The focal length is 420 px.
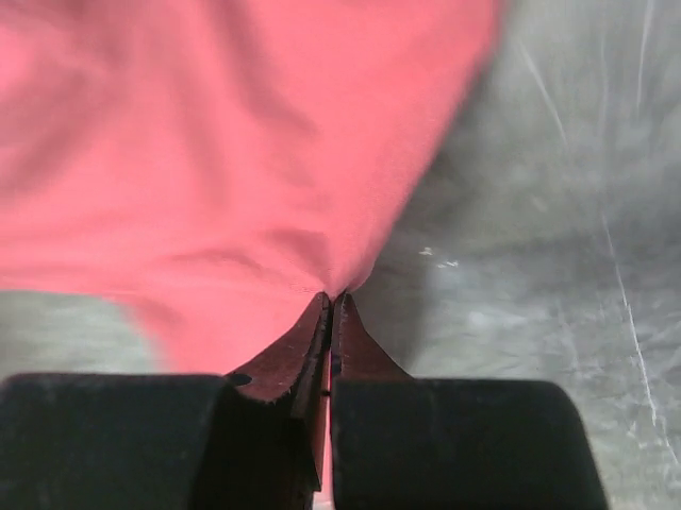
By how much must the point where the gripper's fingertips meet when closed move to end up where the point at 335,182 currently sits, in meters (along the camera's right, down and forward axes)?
(-0.001, -0.050, 0.035)

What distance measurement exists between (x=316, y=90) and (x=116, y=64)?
4.50 inches

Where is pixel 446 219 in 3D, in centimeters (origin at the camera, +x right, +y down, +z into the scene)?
(4.1, -1.4, 17.5)

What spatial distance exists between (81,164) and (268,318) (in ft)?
0.47

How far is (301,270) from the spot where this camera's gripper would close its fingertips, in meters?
0.06

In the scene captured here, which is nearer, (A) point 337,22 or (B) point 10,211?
(A) point 337,22

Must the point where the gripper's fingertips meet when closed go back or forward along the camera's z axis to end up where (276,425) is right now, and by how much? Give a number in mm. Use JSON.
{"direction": "back", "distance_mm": 102}

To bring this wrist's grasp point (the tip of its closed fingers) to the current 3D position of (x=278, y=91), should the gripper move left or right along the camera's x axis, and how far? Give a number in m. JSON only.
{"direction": "left", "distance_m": 0.025}

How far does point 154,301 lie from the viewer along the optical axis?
0.872ft

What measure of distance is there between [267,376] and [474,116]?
4.96 inches

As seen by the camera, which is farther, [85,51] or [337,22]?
[85,51]

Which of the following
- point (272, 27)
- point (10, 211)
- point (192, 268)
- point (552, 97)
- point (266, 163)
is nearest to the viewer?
point (552, 97)

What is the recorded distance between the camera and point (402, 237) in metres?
0.19

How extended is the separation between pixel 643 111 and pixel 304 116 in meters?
0.12

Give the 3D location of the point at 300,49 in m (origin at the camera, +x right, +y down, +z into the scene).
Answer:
(-0.020, -0.083, 0.170)

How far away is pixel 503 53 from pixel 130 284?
0.24m

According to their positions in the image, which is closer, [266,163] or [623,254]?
[623,254]

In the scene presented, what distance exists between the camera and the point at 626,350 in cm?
16.2

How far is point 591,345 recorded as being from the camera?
0.549 ft

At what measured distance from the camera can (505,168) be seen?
0.522 feet

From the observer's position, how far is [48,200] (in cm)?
26.0

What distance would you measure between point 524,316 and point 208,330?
0.18 meters

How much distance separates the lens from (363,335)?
0.10 m

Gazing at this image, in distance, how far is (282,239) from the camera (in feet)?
0.68

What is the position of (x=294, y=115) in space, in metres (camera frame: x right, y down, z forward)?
(-0.024, -0.060, 0.181)

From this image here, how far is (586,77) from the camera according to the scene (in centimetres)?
13.9

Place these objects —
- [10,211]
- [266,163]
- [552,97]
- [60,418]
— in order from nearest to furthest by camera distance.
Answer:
1. [60,418]
2. [552,97]
3. [266,163]
4. [10,211]
